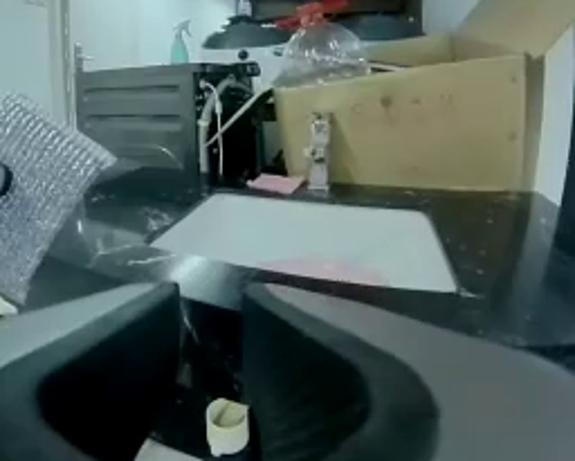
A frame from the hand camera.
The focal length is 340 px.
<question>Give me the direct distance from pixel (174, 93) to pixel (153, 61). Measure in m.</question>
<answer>2.73 m</answer>
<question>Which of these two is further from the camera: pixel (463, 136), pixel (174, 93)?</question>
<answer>pixel (174, 93)</answer>
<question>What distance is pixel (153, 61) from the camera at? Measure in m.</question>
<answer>3.05 m</answer>
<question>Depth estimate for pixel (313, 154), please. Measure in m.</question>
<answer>0.73 m</answer>
